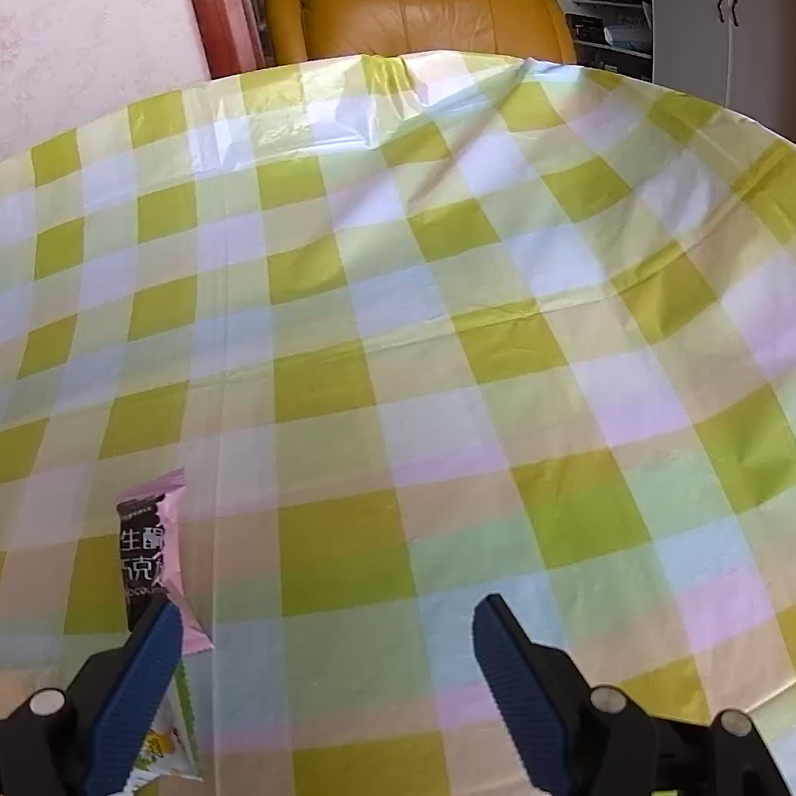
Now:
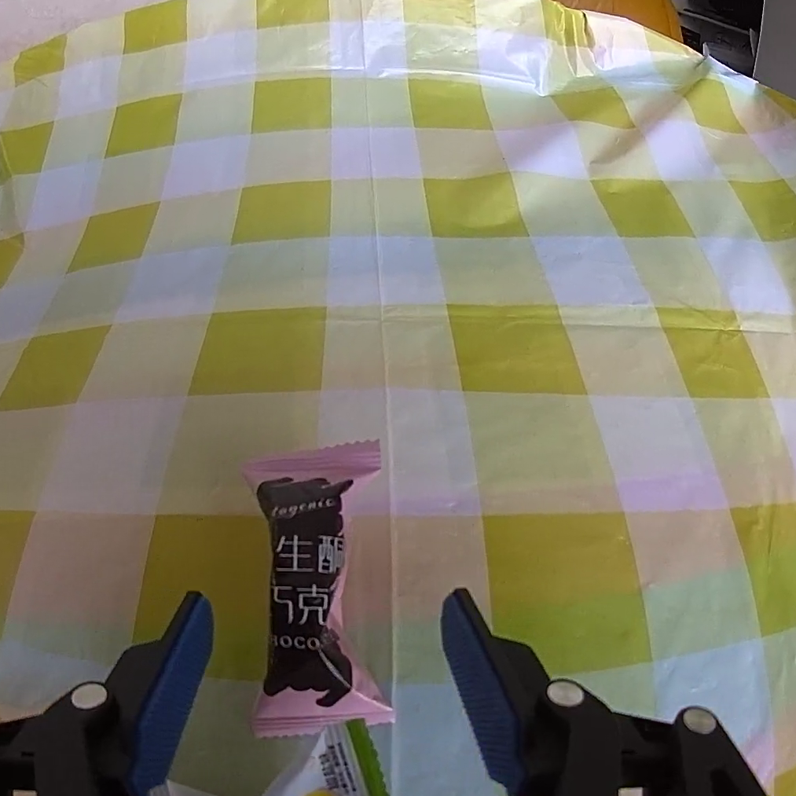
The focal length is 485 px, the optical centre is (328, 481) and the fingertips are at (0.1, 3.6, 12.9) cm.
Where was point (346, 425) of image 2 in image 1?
[192, 462]
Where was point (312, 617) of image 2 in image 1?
[141, 575]
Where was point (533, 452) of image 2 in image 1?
[325, 457]
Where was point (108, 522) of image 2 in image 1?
[51, 550]
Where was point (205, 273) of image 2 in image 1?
[110, 368]
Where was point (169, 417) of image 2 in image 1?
[87, 476]
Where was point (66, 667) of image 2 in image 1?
[24, 648]
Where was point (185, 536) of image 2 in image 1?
[94, 550]
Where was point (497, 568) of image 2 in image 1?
[287, 541]
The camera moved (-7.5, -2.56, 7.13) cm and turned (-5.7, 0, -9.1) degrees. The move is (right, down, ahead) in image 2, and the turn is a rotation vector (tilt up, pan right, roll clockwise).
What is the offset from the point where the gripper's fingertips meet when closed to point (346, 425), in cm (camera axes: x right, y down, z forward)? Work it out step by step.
Same point in image 1: (192, 462)
Lens distortion: small
Without the rotation = (192, 462) rotated by (5.7, 0, 9.1) degrees = (199, 392)
Shift in x = 199 - 346 = -147 px
Pixels from centre = 199 - 328 = -129 px
Depth = (focal length * move right - pixels from centre * move ahead) / shift = (485 * (-7.5) - (-129) * 7.13) / (-147) = (-3637.5 - (-919.77)) / (-147) = -2717.73 / (-147) = 18.5 cm
Right of the camera = (x - centre x) * depth / focal length = (346 - 328) * 18.5 / 485 = 0.7 cm
Down from the camera = (y - centre y) * depth / focal length = (425 - 481) * 18.5 / 485 = -2.1 cm
From the fingertips = (right, down, depth) - fingertips = (0.7, -2.1, 18.5) - (0.1, 3.6, 12.9) = (0.6, -5.7, 5.6) cm
Would closing now pinch that exact spot? no
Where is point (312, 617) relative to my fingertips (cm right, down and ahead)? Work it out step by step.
Same point in image 1: (141, 575)
Lens distortion: too large to triangulate
Depth ~ 11.4 cm
Right of the camera = (x - centre x) * depth / focal length = (312 - 328) * 11.4 / 485 = -0.4 cm
Down from the camera = (y - centre y) * depth / focal length = (617 - 481) * 11.4 / 485 = 3.2 cm
From the fingertips = (right, down, depth) - fingertips = (-0.4, 3.2, 11.4) - (0.1, 3.6, 12.9) = (-0.5, -0.4, -1.5) cm
Would closing now pinch that exact spot? yes
